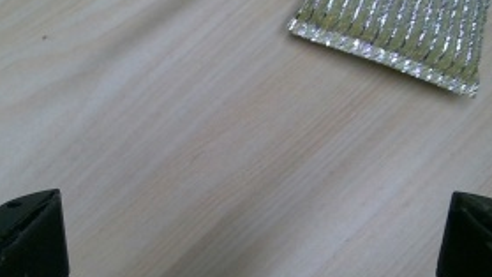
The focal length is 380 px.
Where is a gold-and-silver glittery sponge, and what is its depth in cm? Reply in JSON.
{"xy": [399, 18], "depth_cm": 19.1}
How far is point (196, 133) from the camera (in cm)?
17.3
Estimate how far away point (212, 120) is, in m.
0.175
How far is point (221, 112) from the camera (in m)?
0.176
